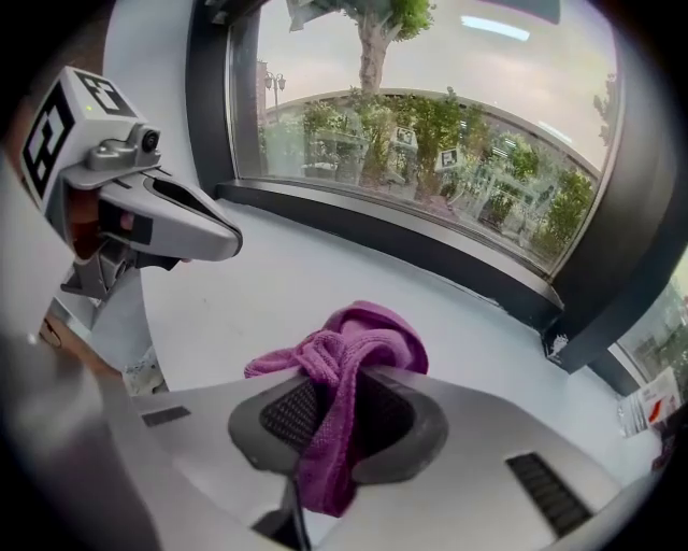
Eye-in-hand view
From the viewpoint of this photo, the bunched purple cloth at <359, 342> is 9.8 cm away.
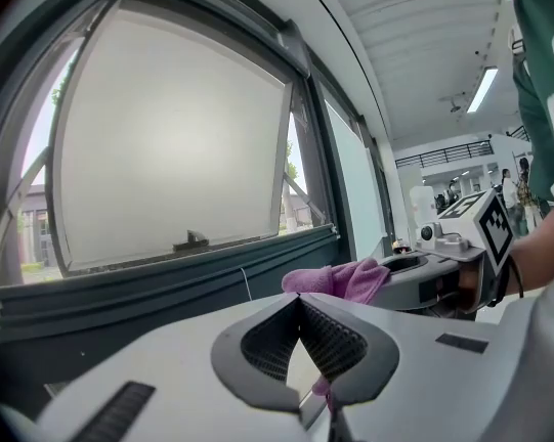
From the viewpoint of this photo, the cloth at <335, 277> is 14.3 cm away.
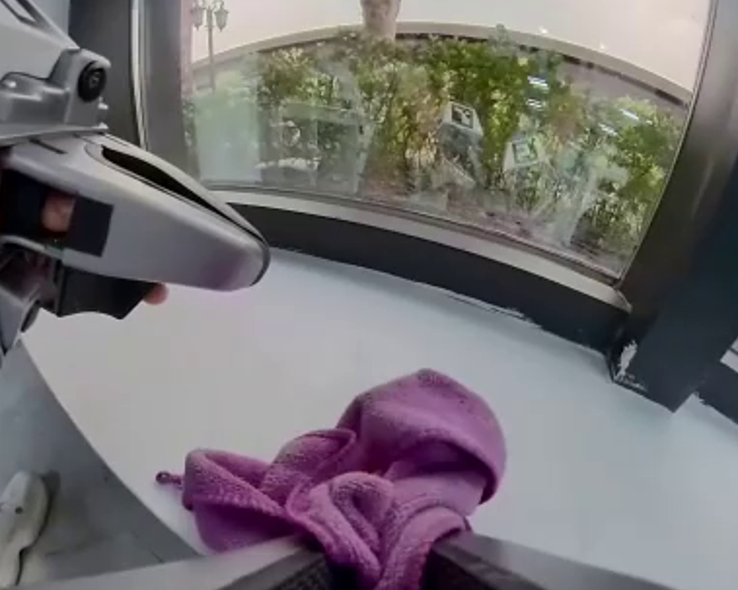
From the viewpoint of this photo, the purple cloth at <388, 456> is 10.0 cm away.
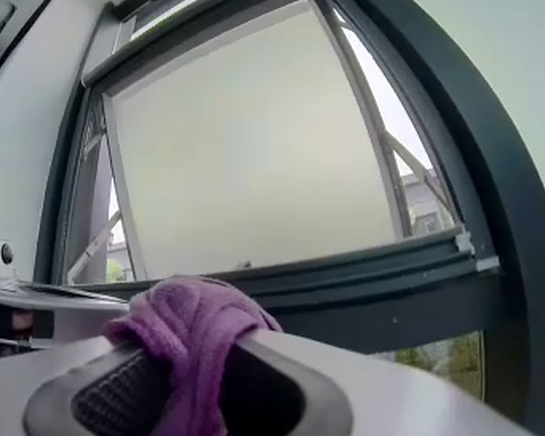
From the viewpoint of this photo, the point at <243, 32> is 61.8 cm away.
